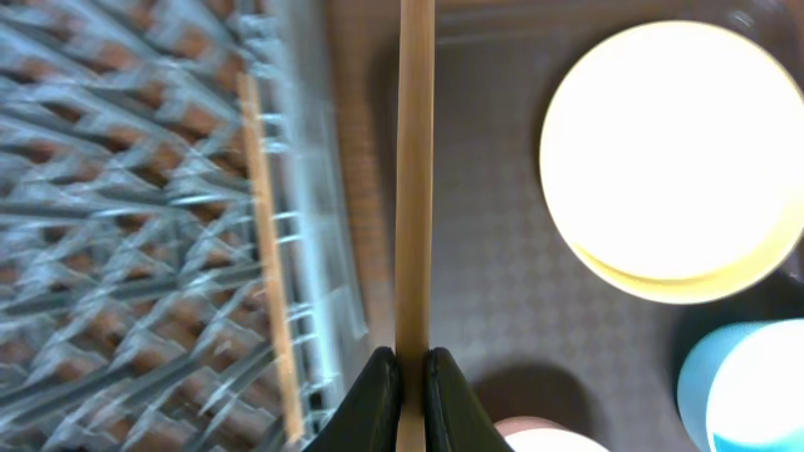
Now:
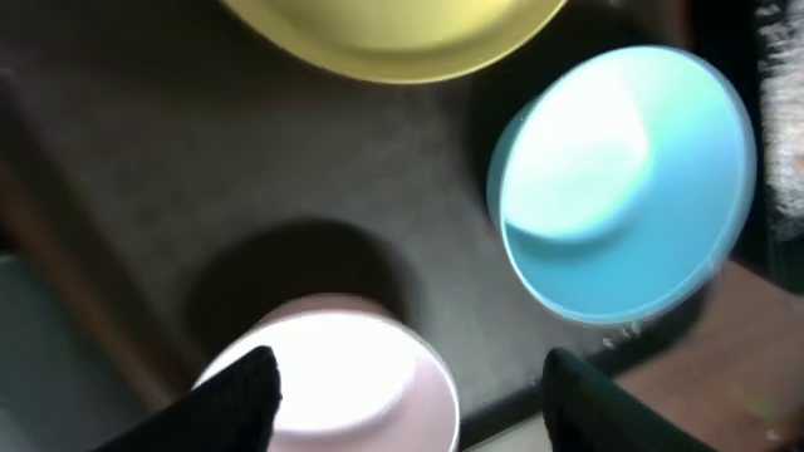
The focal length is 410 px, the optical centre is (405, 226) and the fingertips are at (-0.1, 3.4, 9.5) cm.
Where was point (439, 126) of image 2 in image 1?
[649, 326]
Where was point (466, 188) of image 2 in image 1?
[660, 376]
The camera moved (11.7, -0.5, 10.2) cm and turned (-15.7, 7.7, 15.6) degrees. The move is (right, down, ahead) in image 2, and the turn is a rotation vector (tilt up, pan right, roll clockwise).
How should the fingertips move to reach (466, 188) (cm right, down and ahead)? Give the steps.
Same point in image 1: (660, 376)
Lens distortion: small
Without the rotation = (660, 376) rotated by (15.7, -7.7, -15.6) degrees = (595, 195)
Disparity in x = 595 - 466 = 129 px
Pixels from centre = 595 - 405 = 190 px
Depth = (focal length * move right - pixels from centre * move ahead) / disparity = (410 * 11.7 - 190 * 10.2) / 129 = (4797 - 1938) / 129 = 2859 / 129 = 22.2 cm
Right of the camera = (x - centre x) * depth / focal length = (466 - 405) * 22.2 / 410 = 3.3 cm
Down from the camera = (y - centre y) * depth / focal length = (188 - 226) * 22.2 / 410 = -2.1 cm
From the fingertips = (right, down, depth) - fingertips = (3.3, -2.1, 22.2) - (-0.1, 3.4, 9.5) = (3.4, -5.5, 12.7) cm
Between the fingers? no
